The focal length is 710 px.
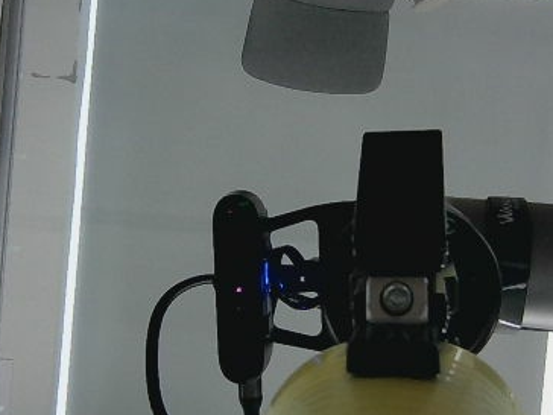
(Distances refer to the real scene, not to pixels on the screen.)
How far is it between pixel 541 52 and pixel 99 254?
1.681 meters

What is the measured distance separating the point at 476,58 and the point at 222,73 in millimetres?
876

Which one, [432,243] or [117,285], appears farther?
[117,285]

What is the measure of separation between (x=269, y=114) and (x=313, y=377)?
7.547ft

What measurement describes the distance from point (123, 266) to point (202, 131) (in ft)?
1.775

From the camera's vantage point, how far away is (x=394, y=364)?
165 mm

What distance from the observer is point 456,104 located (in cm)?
244.6

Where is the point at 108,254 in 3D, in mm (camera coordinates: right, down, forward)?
(-579, 163, 2454)

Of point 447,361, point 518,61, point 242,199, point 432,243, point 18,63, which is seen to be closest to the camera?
point 447,361

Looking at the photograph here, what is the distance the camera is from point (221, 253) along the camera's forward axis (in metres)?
0.323

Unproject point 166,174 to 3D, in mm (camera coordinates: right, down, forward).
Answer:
(-379, -115, 2454)

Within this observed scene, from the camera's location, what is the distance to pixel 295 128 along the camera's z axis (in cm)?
245.1

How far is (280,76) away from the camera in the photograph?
205.7cm

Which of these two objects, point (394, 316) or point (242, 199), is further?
point (242, 199)

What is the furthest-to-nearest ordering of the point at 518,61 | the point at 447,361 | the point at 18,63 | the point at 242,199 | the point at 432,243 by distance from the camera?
the point at 518,61, the point at 18,63, the point at 242,199, the point at 432,243, the point at 447,361

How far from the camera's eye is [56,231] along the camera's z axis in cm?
245.4

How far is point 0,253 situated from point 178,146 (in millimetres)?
1242

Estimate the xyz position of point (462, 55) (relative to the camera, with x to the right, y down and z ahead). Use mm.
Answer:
(642, -524, 2444)

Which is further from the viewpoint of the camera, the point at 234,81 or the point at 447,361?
the point at 234,81

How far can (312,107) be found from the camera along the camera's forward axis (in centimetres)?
245.0

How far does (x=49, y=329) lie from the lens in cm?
244.9

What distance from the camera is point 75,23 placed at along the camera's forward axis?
2450 mm

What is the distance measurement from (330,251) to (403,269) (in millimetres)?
101
